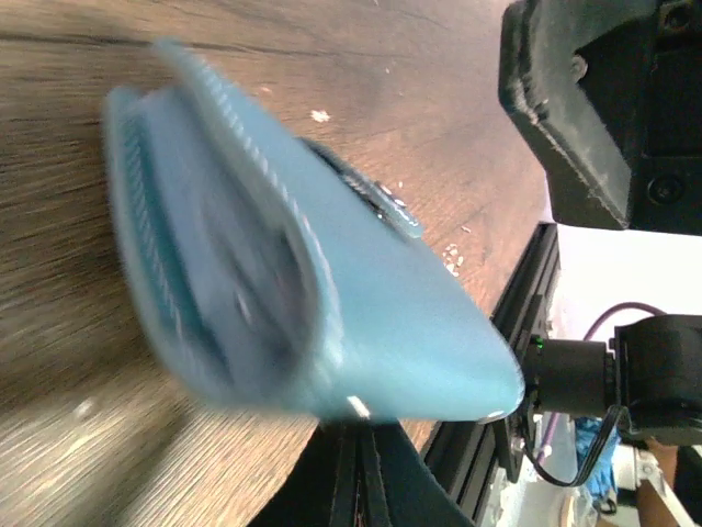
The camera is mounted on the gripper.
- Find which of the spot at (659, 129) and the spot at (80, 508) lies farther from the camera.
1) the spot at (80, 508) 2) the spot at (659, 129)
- 2)
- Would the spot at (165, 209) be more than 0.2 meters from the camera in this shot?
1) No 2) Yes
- 1)
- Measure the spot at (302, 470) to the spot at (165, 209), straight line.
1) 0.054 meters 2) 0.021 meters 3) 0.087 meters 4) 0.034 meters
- 1)
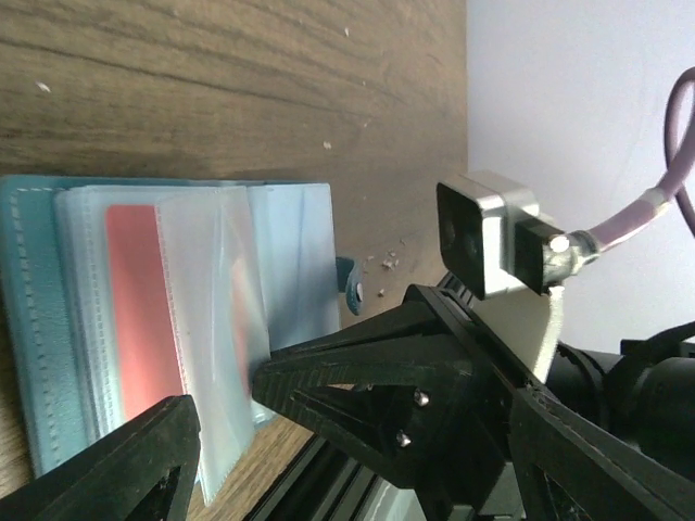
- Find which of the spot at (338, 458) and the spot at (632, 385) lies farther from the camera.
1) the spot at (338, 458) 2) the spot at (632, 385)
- 1)
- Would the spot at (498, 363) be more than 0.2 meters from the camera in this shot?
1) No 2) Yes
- 1)
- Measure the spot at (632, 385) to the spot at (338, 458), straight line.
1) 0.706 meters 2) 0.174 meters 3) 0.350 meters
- 2)
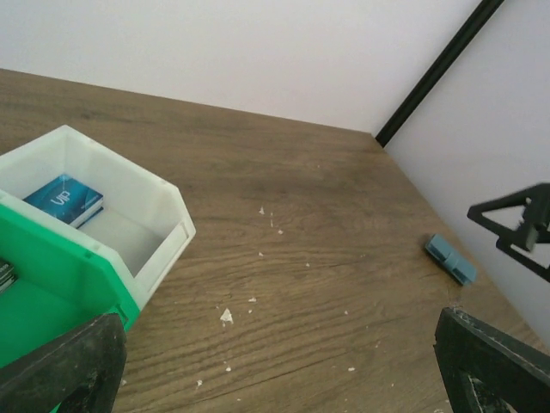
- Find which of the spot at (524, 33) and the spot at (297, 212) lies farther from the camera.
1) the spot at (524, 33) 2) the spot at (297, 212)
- 1)
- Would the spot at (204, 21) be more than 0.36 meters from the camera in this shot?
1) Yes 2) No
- 1)
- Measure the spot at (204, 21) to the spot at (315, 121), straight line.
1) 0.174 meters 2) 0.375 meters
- 2)
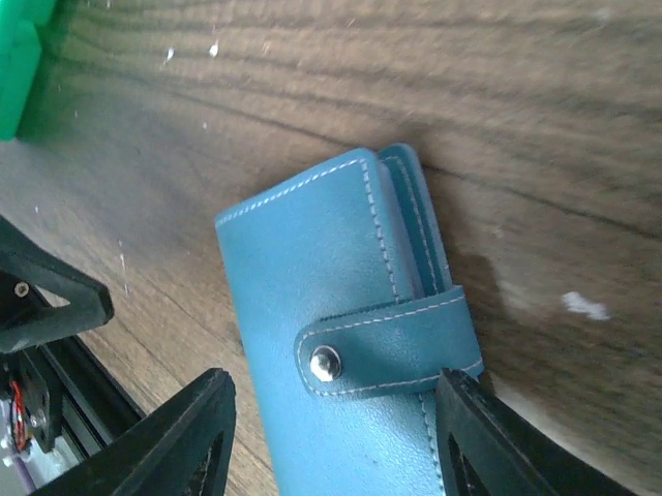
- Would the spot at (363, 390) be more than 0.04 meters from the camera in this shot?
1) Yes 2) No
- 1)
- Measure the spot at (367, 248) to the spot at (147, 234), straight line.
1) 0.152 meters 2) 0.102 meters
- 1)
